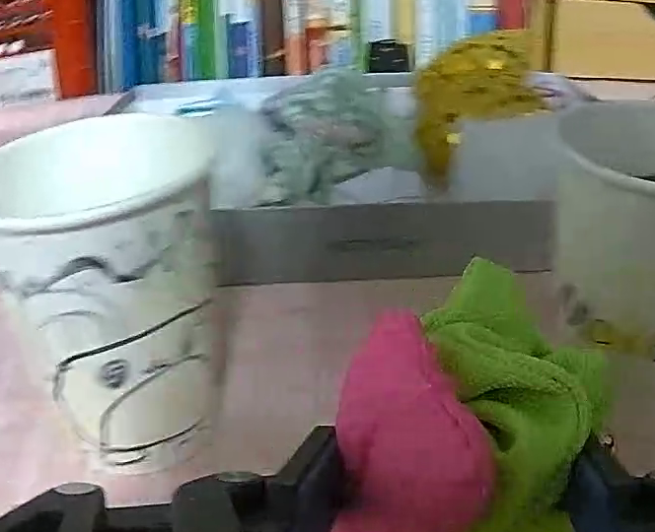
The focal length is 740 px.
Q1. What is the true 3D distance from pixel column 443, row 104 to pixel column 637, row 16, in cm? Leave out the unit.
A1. 31

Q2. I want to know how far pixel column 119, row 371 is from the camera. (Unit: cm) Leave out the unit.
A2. 19

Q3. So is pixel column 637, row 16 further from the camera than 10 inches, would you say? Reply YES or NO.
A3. YES

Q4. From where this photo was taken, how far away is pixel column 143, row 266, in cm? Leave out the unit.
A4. 18

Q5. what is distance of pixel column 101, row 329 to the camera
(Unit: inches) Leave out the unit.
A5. 7

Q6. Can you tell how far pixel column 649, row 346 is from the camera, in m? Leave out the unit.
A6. 0.19

